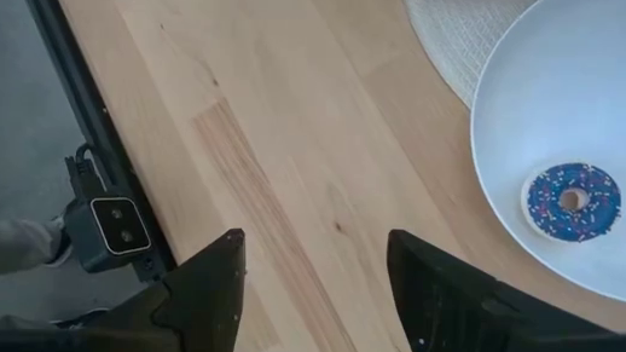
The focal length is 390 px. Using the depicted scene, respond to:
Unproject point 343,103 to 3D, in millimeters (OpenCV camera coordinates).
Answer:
(22, -52, 284)

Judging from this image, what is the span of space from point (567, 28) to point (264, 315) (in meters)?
0.275

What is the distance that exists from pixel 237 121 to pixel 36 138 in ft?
4.325

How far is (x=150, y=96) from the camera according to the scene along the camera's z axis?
0.315 m

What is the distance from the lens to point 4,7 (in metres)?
1.337

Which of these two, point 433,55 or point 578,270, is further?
point 433,55

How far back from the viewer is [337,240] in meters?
0.278

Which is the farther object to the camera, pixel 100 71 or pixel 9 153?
pixel 9 153

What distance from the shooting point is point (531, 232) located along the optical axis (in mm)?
239

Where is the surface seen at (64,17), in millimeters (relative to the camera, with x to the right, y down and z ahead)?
(-226, -144, 339)

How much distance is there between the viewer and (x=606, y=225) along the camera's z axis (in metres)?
0.229

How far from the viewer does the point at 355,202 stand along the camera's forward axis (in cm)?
27.8

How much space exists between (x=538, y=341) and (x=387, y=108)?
24.0 cm

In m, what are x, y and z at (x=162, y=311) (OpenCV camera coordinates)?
(-0.024, 0.021, 0.060)

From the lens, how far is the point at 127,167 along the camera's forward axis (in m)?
0.313

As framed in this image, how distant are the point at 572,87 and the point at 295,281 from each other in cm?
21.9

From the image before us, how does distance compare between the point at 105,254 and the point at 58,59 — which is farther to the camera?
the point at 58,59

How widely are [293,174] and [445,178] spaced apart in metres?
0.105

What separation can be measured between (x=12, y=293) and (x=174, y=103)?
1225mm

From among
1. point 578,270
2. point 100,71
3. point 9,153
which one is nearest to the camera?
point 578,270

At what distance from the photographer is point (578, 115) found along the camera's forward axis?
252 millimetres

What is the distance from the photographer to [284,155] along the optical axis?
0.290 metres

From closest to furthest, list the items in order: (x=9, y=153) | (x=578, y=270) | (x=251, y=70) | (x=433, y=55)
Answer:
(x=578, y=270)
(x=433, y=55)
(x=251, y=70)
(x=9, y=153)
